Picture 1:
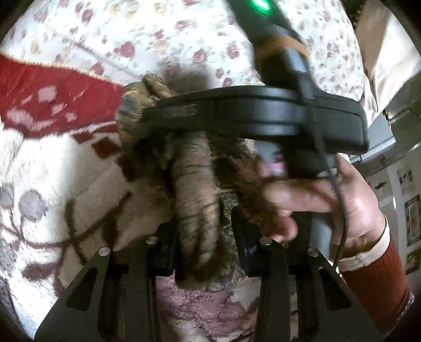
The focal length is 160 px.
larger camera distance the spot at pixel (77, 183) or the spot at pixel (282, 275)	the spot at pixel (77, 183)
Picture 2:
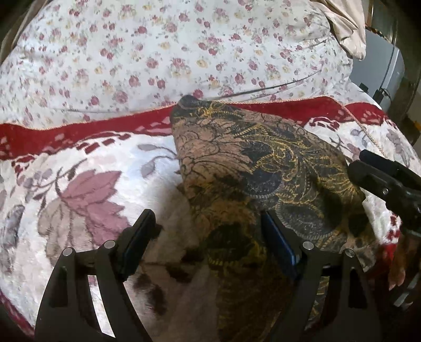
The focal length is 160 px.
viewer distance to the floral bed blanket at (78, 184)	6.5in
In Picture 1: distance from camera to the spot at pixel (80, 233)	3.3in
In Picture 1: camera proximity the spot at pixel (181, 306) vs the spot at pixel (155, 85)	the spot at pixel (181, 306)
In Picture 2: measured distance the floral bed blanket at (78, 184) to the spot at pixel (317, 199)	11.3in
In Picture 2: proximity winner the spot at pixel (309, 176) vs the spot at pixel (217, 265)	the spot at pixel (217, 265)
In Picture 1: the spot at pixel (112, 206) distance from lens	4.3in
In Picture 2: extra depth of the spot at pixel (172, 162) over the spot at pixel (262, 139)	1.2in
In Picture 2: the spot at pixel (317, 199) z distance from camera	5.4in
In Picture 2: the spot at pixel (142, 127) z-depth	10.9in
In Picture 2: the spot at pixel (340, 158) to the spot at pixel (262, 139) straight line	4.7in
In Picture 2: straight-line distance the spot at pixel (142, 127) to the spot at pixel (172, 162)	4.9in
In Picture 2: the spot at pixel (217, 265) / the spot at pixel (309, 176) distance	5.3in
